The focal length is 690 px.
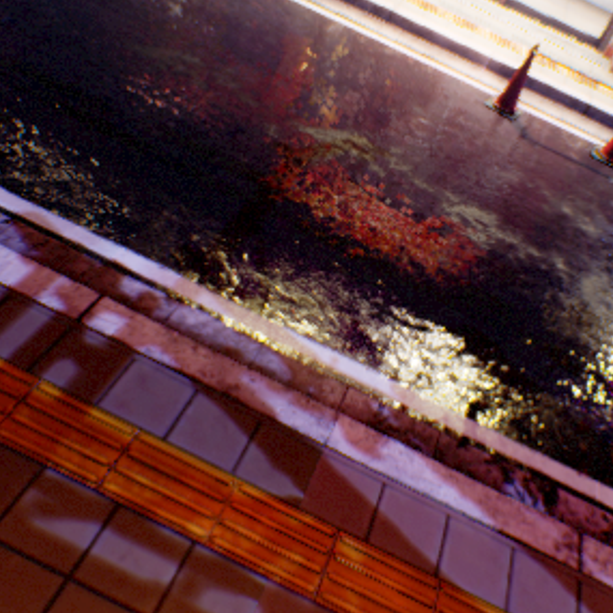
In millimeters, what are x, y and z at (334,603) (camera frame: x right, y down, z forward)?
(132, 1194, 2983)

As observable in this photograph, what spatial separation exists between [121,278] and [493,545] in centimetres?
249

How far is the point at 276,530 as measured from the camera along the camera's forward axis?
3127 mm

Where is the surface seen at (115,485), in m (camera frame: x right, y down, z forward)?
(-0.78, 0.72, 3.06)

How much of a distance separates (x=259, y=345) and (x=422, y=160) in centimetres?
299

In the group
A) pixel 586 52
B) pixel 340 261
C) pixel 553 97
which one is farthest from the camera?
pixel 586 52

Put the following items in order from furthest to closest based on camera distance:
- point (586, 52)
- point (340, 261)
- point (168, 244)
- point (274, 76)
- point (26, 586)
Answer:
1. point (586, 52)
2. point (274, 76)
3. point (340, 261)
4. point (168, 244)
5. point (26, 586)

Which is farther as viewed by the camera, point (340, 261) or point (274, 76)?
point (274, 76)

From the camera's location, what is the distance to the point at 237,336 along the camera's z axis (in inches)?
161

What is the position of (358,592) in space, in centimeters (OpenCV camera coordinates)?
(23, 118, 304)

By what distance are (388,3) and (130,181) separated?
17.2 ft

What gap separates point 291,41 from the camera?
7189mm

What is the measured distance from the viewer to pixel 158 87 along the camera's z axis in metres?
5.75

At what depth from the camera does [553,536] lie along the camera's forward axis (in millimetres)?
3511

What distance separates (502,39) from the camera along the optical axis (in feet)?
28.8

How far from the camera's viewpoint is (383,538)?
3243mm

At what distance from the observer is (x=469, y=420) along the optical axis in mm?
4178

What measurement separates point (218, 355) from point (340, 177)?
2453mm

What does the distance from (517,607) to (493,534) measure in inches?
13.2

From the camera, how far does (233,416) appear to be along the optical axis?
11.4ft

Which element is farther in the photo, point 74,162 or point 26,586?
point 74,162

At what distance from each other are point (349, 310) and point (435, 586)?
1.86 m

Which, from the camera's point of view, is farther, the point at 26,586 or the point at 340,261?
the point at 340,261
